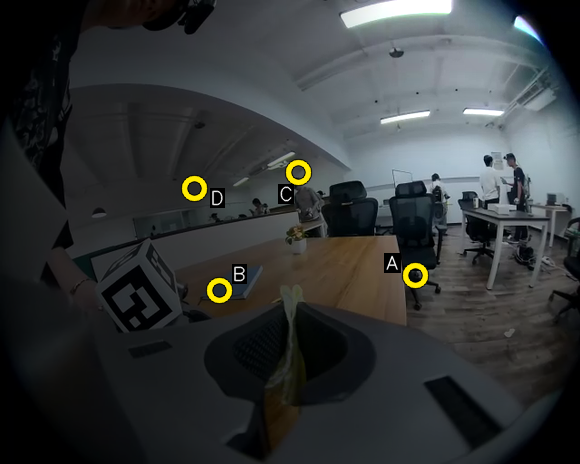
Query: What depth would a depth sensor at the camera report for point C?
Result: 5.46 m
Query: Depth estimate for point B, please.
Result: 0.39 m
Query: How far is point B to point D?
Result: 6.26 m
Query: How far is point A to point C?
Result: 5.35 m
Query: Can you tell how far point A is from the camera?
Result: 1.26 m
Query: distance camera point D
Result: 4.82 m
